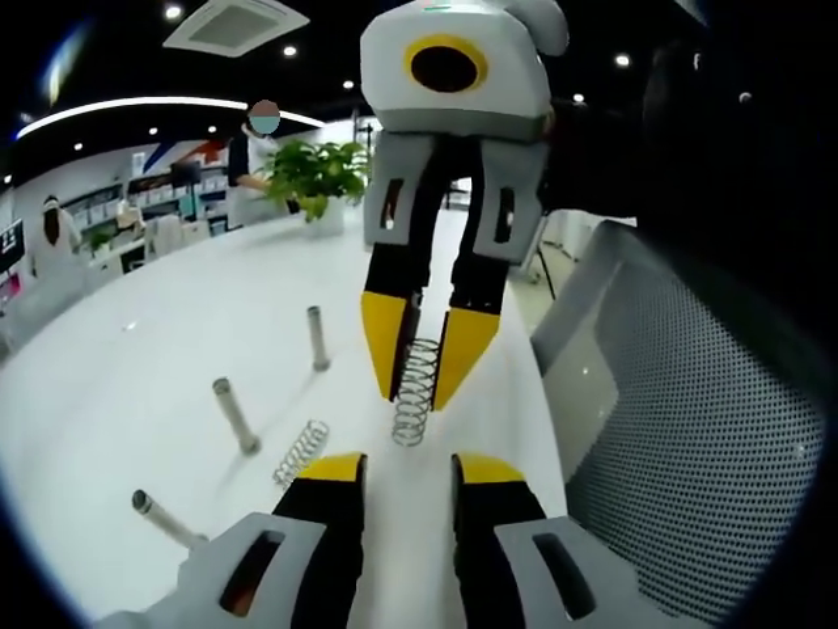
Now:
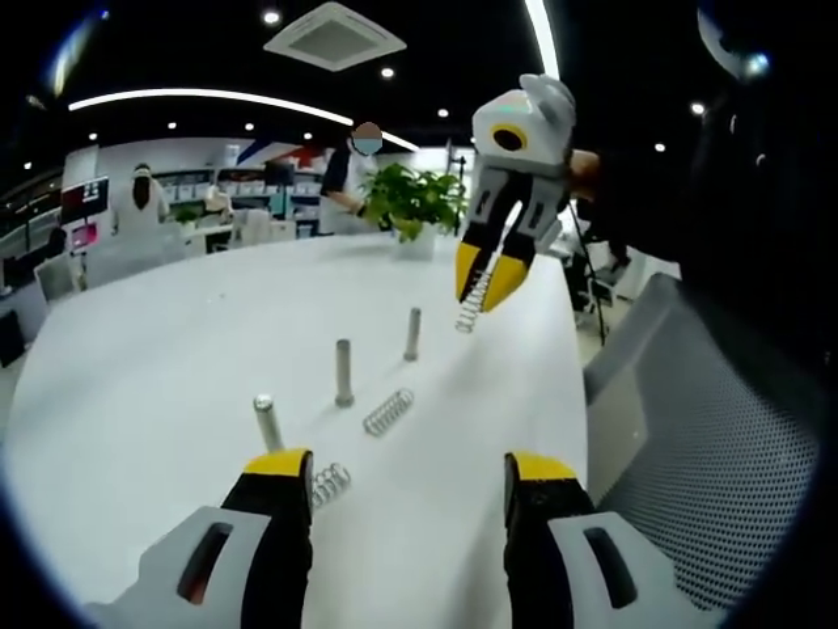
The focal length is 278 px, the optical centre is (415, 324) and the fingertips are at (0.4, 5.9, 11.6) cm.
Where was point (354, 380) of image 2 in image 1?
[258, 414]
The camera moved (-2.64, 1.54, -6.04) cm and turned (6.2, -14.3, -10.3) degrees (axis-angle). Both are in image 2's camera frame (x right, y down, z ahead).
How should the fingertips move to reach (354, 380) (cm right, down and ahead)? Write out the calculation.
In image 1: (258, 414)
Lens distortion: too large to triangulate
Depth ≈ 26.0 cm
Right of the camera ≈ -5.9 cm
Down from the camera ≈ 5.4 cm
Offset = (right, down, depth) - fingertips = (-5.9, 5.4, 26.0) - (0.4, 5.9, 11.6) = (-6.3, -0.5, 14.4) cm
Between the fingers? no
